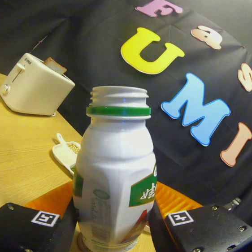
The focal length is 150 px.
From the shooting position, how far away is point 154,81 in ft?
2.345

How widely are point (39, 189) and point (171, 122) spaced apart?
0.639 meters

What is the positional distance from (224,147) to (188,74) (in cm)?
50.4

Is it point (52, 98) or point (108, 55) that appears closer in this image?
point (52, 98)

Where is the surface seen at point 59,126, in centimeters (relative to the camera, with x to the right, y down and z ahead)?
(-24.2, 0.4, 49.7)

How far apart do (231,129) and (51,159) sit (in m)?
0.866

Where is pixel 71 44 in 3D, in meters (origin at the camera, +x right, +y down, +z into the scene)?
(-0.343, -0.605, 0.758)

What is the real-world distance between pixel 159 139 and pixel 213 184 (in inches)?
18.24

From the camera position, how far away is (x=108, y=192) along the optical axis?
0.252 feet

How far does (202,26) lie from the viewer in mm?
736

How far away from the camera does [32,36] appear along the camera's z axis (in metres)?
0.715

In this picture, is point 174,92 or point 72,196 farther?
point 174,92

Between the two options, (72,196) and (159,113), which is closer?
(72,196)

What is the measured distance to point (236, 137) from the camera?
2.240ft

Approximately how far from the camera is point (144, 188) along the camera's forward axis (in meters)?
0.084

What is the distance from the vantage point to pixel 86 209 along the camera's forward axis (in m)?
0.084

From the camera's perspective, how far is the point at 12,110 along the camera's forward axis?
1.058 feet
